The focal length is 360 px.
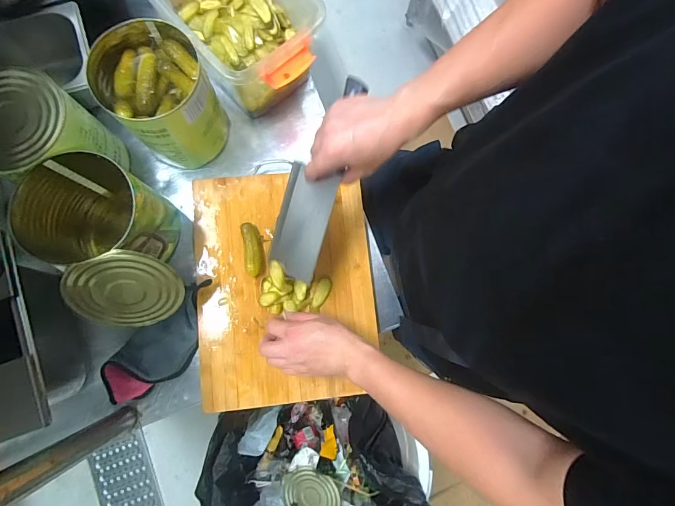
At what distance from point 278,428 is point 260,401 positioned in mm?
343

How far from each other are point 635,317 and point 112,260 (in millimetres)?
537

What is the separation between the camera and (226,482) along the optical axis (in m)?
0.791

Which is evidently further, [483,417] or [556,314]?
[483,417]

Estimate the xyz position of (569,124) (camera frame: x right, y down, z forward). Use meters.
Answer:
(0.170, -0.094, 0.266)

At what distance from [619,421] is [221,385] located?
531 mm

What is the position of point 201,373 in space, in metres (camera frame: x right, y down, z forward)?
(-0.222, 0.196, 0.591)

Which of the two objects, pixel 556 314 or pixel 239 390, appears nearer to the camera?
pixel 556 314

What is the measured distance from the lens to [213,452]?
783 mm

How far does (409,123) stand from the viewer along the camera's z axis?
423mm

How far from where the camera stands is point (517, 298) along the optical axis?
310mm

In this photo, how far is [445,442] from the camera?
0.390 metres

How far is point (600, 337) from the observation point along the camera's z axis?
9.65 inches

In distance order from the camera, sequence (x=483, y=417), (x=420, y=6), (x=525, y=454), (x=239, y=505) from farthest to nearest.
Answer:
1. (x=420, y=6)
2. (x=239, y=505)
3. (x=483, y=417)
4. (x=525, y=454)

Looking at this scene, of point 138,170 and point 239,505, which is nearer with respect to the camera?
point 138,170

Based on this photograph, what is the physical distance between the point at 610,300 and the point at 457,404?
22.4cm

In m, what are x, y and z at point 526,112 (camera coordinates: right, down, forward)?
(0.168, -0.124, 0.321)

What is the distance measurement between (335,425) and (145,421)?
1.553 feet

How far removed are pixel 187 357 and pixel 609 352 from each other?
564 mm

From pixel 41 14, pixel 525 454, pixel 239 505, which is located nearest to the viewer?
pixel 525 454

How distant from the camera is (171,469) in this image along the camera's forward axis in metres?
1.234

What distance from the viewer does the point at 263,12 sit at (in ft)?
1.981

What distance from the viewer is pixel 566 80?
28.2 centimetres
